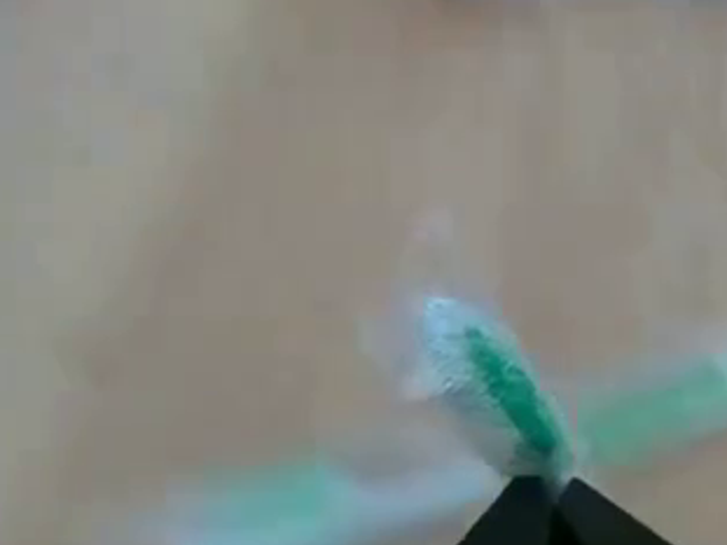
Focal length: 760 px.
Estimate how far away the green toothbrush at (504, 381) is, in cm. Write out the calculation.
Actual size ≈ 2.0 cm
Edge pixels: (462, 422), (527, 359)
Size in the image = √((527 - 462)² + (422 - 359)²) = 91 px
Depth = focal length · actual size / size in the image = 760 · 2.0 / 91 = 16.7 cm
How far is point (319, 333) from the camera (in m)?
0.16
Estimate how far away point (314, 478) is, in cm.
15.3
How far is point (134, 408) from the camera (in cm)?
15.0
